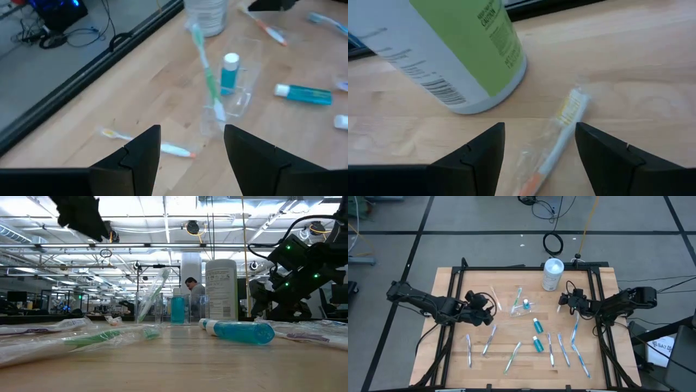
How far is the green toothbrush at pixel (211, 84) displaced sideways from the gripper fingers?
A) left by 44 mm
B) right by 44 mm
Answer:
B) right by 44 mm
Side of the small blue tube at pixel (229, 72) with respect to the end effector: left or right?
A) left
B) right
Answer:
B) right
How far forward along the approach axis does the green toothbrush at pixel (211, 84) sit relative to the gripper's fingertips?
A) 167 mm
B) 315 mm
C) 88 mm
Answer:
A) 167 mm
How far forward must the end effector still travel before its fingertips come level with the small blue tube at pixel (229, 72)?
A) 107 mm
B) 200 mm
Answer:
B) 200 mm
